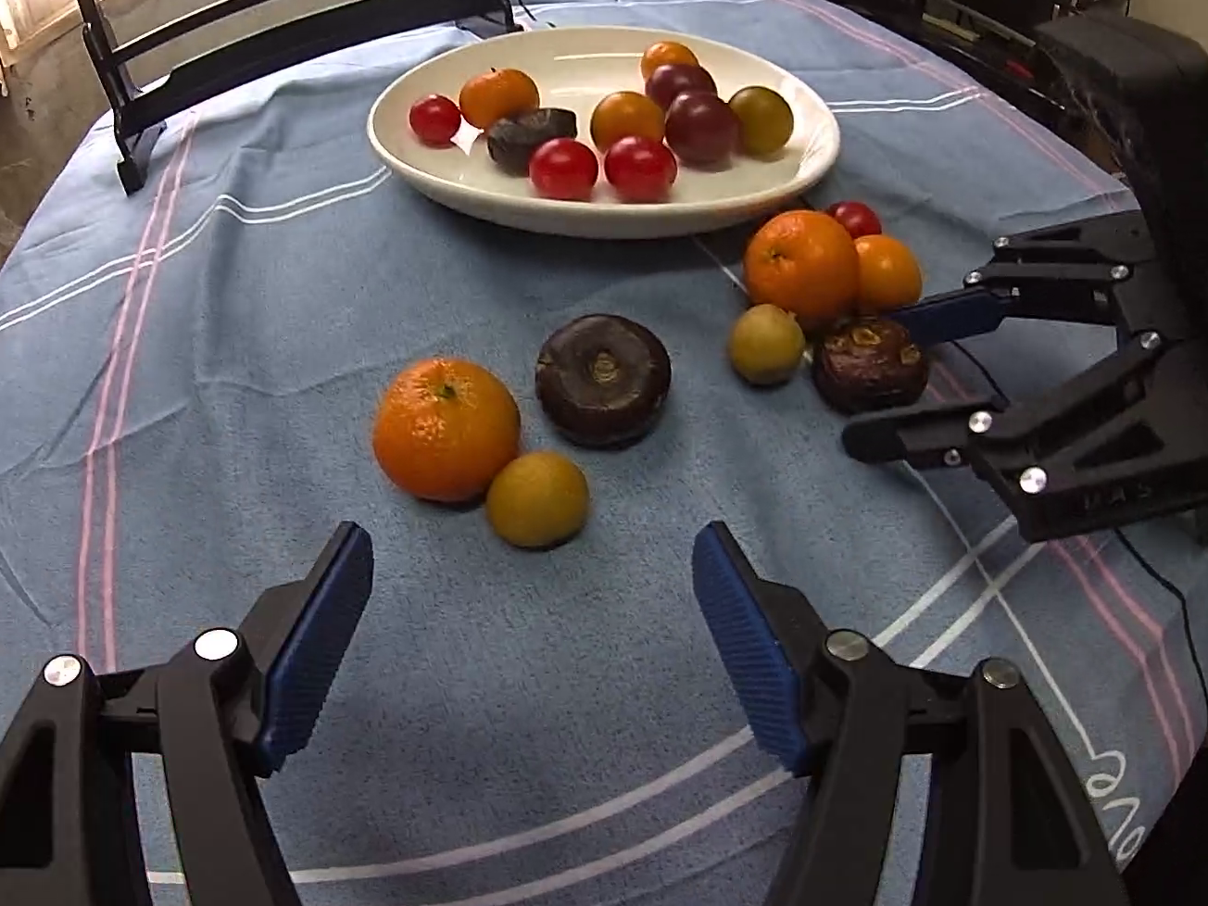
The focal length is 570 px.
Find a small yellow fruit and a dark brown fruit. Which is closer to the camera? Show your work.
Small yellow fruit: at (534, 500), depth ≈ 14.5 cm
Dark brown fruit: at (601, 380), depth ≈ 16.8 cm
Compare the depths: 14.5 < 16.8
Closer: small yellow fruit
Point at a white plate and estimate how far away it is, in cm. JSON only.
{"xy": [804, 169], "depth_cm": 22.4}
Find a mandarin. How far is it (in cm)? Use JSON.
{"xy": [444, 430], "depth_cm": 14.8}
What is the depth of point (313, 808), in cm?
10.6
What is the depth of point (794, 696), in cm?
6.4
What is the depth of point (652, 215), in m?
0.196
